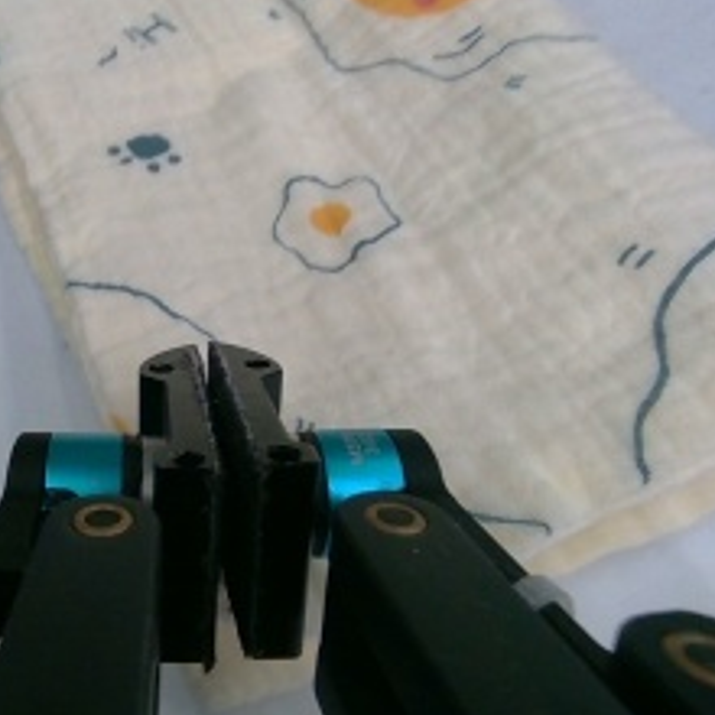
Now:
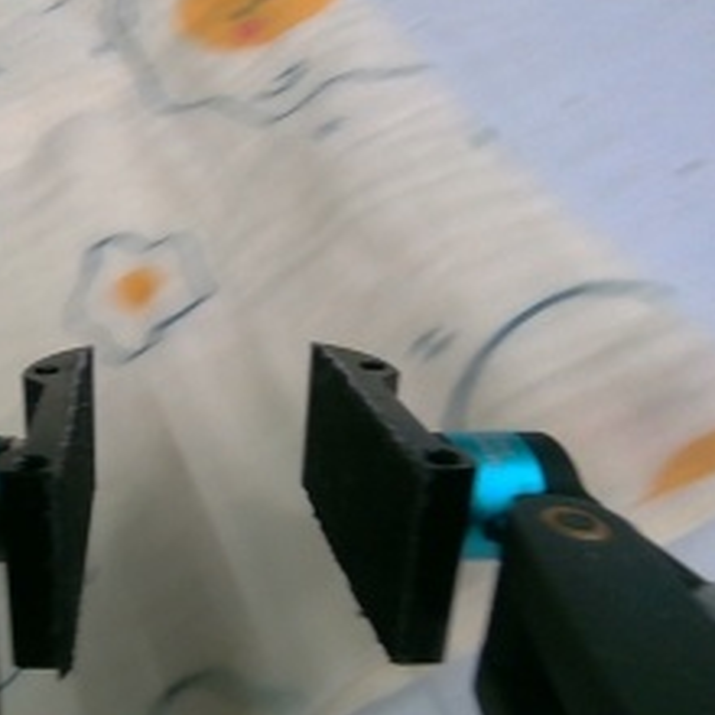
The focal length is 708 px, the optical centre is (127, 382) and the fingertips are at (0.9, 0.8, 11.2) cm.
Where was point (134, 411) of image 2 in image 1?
[344, 307]
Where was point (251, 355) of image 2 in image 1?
[450, 267]
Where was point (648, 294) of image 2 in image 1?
out of view
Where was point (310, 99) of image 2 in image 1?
[492, 59]
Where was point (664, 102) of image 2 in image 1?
out of view
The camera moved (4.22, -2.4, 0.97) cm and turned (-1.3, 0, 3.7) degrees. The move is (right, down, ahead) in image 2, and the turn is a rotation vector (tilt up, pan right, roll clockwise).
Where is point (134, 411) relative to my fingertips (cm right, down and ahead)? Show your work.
In image 1: (344, 307)
Lens distortion: small
Corrected for the turn = (344, 307) rotated by (1.3, 0, -3.7) degrees = (339, 277)
Shift in x = 339 - 134 = 205 px
Pixels from centre = 339 - 127 = 212 px
Depth = (focal length * move right - pixels from centre * move ahead) / shift = (708 * 4.22 - 212 * 0.97) / 205 = (2987.76 - 205.64) / 205 = 2782.12 / 205 = 13.6 cm
Right of the camera = (x - centre x) * depth / focal length = (134 - 127) * 13.6 / 708 = 0.1 cm
Down from the camera = (y - centre y) * depth / focal length = (411 - 382) * 13.6 / 708 = 0.6 cm
Offset = (right, down, depth) - fingertips = (0.1, 0.6, 13.6) - (0.9, 0.8, 11.2) = (-0.8, -0.2, 2.4) cm
Between the fingers? no
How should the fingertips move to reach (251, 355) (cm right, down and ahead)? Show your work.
In image 1: (450, 267)
Lens distortion: small
Corrected for the turn = (450, 267) rotated by (1.3, 0, -3.7) degrees = (443, 230)
Shift in x = 443 - 251 = 192 px
Pixels from centre = 443 - 127 = 316 px
Depth = (focal length * move right - pixels from centre * move ahead) / shift = (708 * 4.22 - 316 * 0.97) / 192 = (2987.76 - 306.52) / 192 = 2681.24 / 192 = 14.0 cm
Right of the camera = (x - centre x) * depth / focal length = (251 - 127) * 14.0 / 708 = 2.5 cm
Down from the camera = (y - centre y) * depth / focal length = (355 - 382) * 14.0 / 708 = -0.5 cm
Offset = (right, down, depth) - fingertips = (2.5, -0.5, 14.0) - (0.9, 0.8, 11.2) = (1.6, -1.3, 2.8) cm
Between the fingers? no
